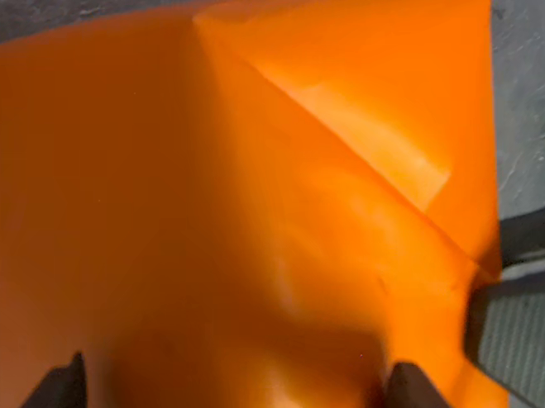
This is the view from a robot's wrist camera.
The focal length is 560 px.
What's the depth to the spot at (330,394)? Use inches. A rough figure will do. Roughly 4 inches.
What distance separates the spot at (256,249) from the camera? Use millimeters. Roughly 81 millimeters from the viewpoint.
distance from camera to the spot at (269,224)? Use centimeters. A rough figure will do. Somewhere near 8 centimeters.
